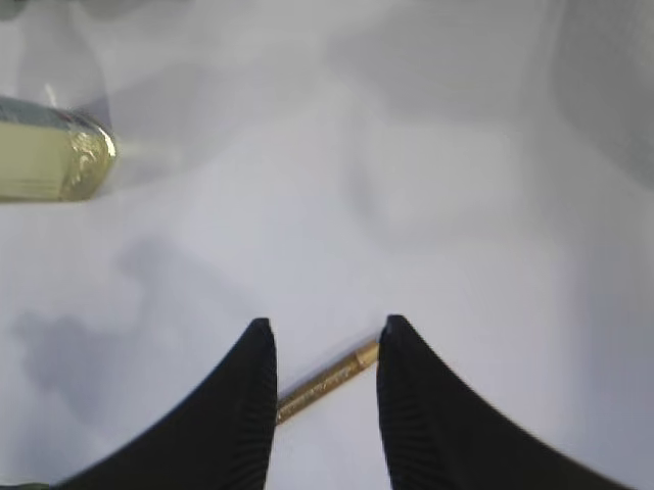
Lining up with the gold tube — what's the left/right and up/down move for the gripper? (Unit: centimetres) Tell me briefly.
Shift it 2.4cm to the right and 13.7cm down.
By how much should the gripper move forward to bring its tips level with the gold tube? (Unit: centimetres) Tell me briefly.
15.4cm or so.
